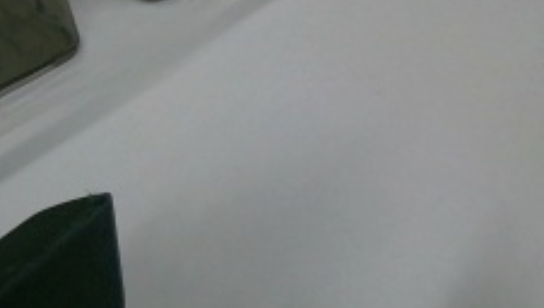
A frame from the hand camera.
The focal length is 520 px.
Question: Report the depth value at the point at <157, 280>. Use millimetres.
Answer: 143 millimetres

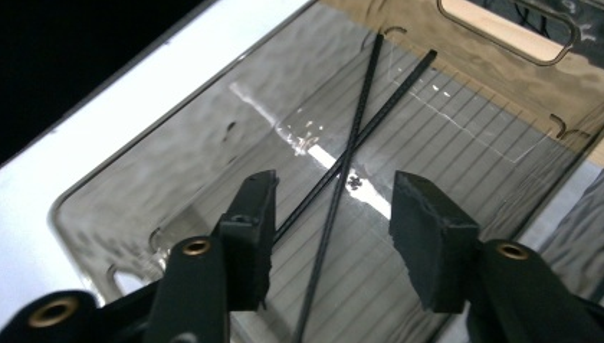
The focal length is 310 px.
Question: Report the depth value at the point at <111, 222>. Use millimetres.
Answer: 178 millimetres

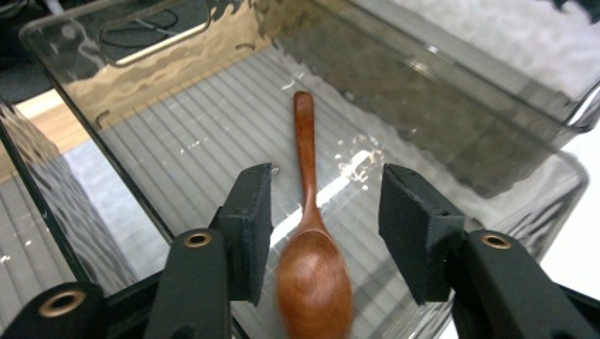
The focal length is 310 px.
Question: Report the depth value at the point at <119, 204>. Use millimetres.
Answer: 198 millimetres

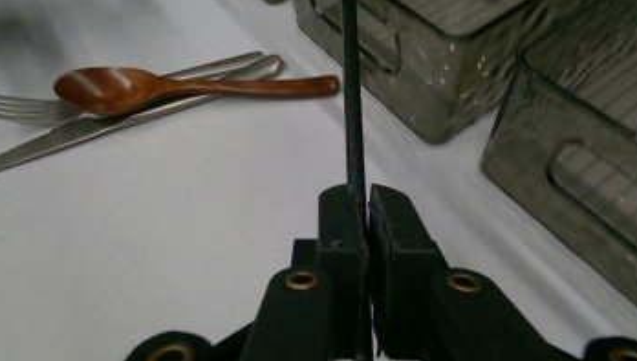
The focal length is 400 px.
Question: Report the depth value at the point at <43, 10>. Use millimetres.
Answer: 352 millimetres

